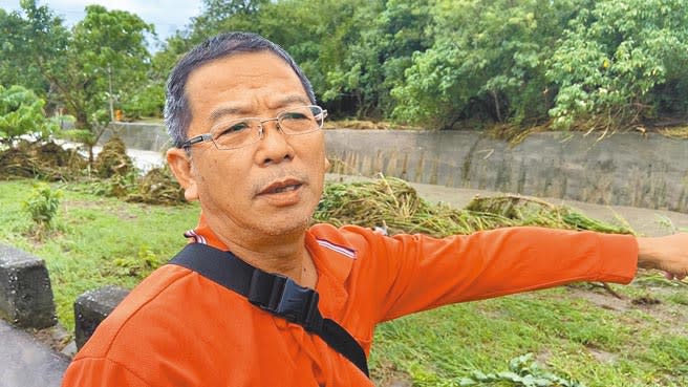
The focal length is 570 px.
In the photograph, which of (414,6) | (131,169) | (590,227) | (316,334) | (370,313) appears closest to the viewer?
(316,334)

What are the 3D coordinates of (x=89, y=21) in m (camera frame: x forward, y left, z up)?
(11.84, 5.31, 3.59)

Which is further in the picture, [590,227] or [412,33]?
[412,33]

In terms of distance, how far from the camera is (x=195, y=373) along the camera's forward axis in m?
1.05

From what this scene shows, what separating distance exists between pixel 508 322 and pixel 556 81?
628 cm

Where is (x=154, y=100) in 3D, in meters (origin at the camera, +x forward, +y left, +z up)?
(15.64, 5.22, 2.58)

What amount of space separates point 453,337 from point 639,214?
5934mm

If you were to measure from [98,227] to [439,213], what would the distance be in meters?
3.70

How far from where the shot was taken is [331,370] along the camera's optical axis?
4.02 feet

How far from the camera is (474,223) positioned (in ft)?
17.4

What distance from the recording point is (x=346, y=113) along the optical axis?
57.6 feet

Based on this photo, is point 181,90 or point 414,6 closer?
point 181,90

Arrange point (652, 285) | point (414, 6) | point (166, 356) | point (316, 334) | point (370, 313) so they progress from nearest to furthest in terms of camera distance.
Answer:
1. point (166, 356)
2. point (316, 334)
3. point (370, 313)
4. point (652, 285)
5. point (414, 6)

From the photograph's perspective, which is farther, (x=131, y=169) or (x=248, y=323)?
(x=131, y=169)

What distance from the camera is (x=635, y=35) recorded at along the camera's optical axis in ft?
25.8

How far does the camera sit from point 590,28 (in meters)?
8.20

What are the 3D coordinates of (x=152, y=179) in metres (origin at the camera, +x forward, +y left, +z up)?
(8.50, 2.87, 0.20)

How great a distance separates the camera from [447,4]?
10250mm

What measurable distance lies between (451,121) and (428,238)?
33.4 ft

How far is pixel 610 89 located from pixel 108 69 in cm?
994

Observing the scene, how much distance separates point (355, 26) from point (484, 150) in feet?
24.2

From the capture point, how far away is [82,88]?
1289cm

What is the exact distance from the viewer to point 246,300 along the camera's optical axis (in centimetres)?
117
